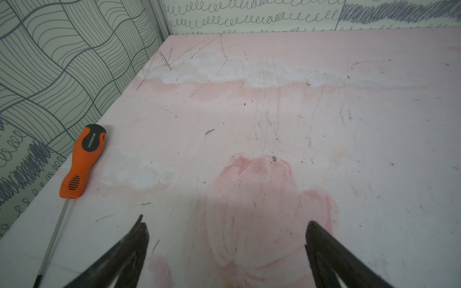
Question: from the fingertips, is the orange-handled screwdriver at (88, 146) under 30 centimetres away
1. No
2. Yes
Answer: 2

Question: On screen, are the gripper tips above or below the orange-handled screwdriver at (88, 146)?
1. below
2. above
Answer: 1

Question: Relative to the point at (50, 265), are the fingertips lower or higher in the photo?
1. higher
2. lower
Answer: 1

